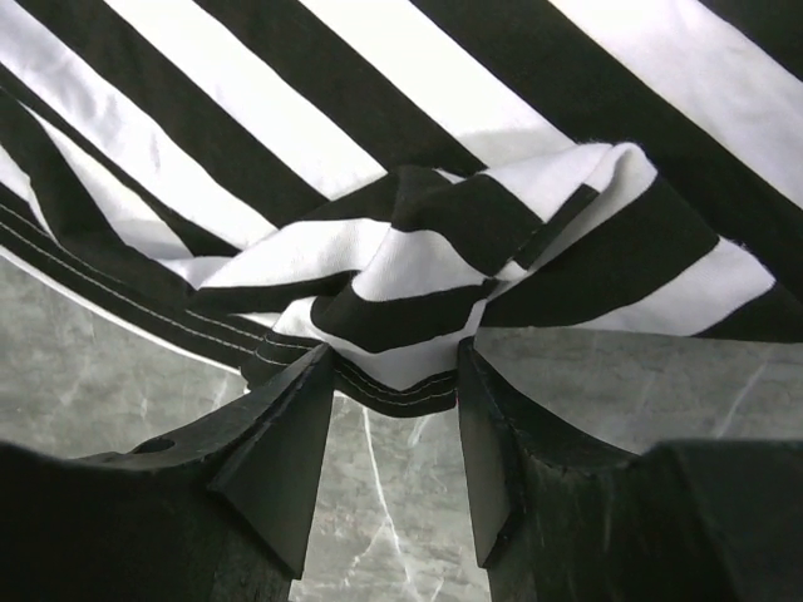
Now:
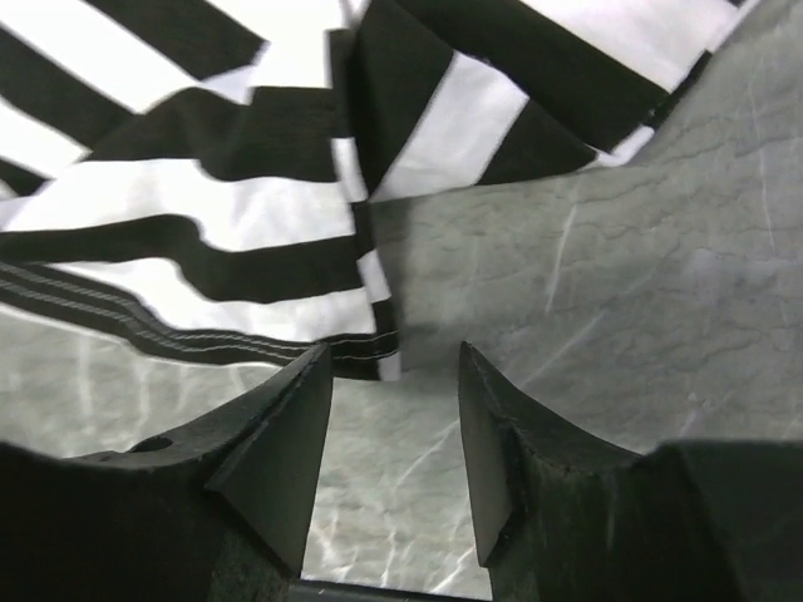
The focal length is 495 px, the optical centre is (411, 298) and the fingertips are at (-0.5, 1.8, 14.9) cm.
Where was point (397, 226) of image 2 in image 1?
[574, 348]
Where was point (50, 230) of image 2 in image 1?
[248, 286]
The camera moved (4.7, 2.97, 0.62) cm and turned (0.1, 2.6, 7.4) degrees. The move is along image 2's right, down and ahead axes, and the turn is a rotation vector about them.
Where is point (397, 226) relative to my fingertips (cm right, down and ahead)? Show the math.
Match in image 1: (574, 348)
Lens distortion: small
Without the rotation = (574, 348) rotated by (-0.1, -2.6, -7.4) degrees = (555, 328)
Disparity in x = 555 - 397 = 158 px
Pixels from centre = 555 - 411 = 144 px
Depth = (focal length × move right - pixels from centre × move ahead) / disparity = (495 × 4.7 - 144 × 0.62) / 158 = (2326.5 - 89.28) / 158 = 2237.22 / 158 = 14.2 cm
Right of the camera = (x - centre x) × depth / focal length = (397 - 411) × 14.2 / 495 = -0.4 cm
Down from the camera = (y - centre y) × depth / focal length = (226 - 298) × 14.2 / 495 = -2.1 cm
Offset = (right, down, depth) - fingertips = (-0.4, -2.1, 14.2) - (-0.5, 1.8, 14.9) = (0.1, -3.9, -0.7) cm
Between the fingers? no
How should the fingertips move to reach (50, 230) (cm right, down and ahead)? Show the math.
Match in image 1: (248, 286)
Lens distortion: small
Without the rotation = (248, 286) rotated by (-0.1, -2.6, -7.4) degrees = (223, 310)
Disparity in x = 223 - 50 = 173 px
Pixels from centre = 223 - 411 = -188 px
Depth = (focal length × move right - pixels from centre × move ahead) / disparity = (495 × 4.7 - (-188) × 0.62) / 173 = (2326.5 - (-116.56)) / 173 = 2443.06 / 173 = 14.1 cm
Right of the camera ≈ -10.4 cm
Down from the camera ≈ -2.0 cm
Offset = (right, down, depth) - fingertips = (-10.4, -2.0, 14.1) - (-0.5, 1.8, 14.9) = (-9.9, -3.8, -0.8) cm
Between the fingers? no
